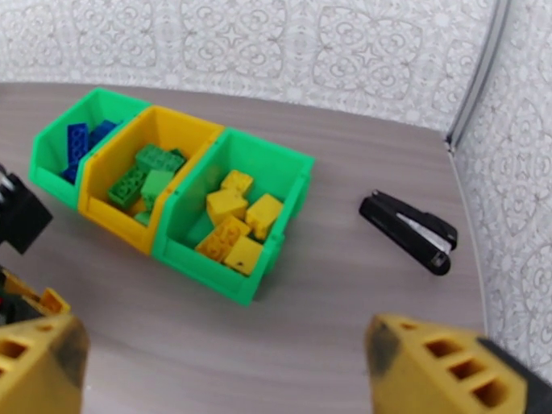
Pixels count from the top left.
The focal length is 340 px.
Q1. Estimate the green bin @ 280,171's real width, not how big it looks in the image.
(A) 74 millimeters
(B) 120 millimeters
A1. (B) 120 millimeters

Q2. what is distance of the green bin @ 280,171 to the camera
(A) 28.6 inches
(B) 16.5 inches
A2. (B) 16.5 inches

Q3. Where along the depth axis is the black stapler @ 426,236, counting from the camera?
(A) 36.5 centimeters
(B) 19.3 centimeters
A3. (A) 36.5 centimeters

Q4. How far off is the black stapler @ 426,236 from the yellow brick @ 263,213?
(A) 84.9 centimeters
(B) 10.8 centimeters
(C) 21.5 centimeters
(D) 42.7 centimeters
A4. (C) 21.5 centimeters

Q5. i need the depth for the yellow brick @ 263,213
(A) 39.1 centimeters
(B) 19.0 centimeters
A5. (A) 39.1 centimeters

